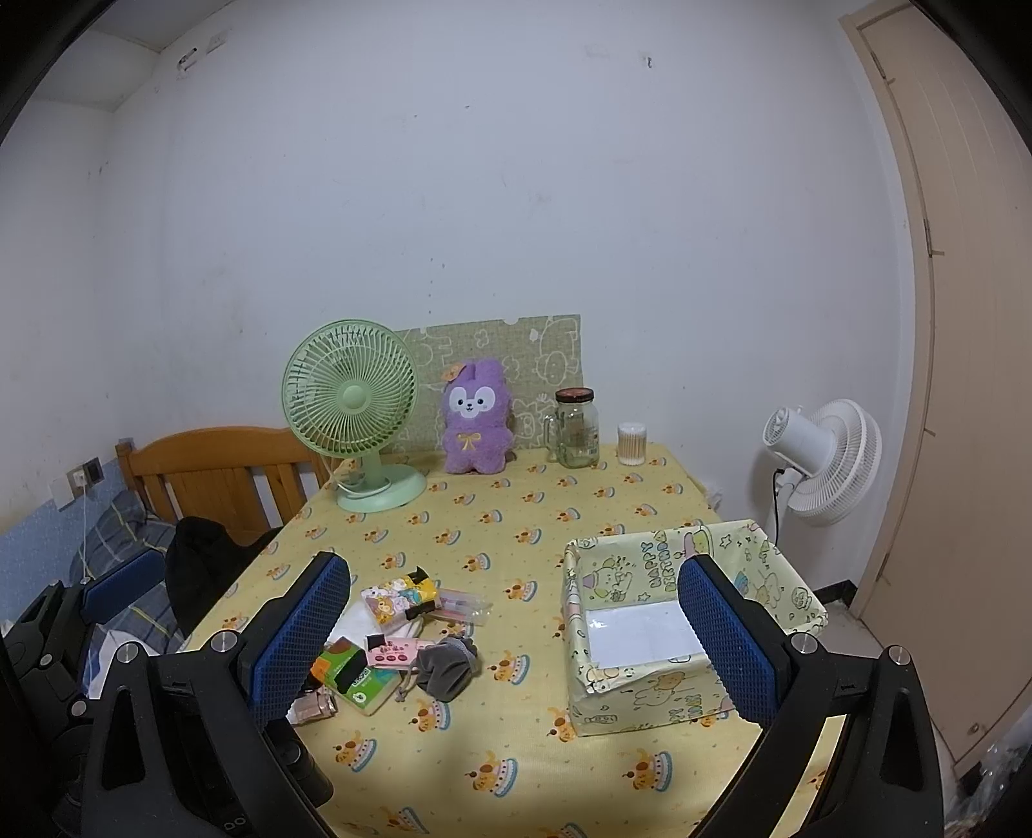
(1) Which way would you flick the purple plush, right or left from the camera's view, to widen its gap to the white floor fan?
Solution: Left.
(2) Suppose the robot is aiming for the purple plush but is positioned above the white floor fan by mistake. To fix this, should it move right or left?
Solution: Left.
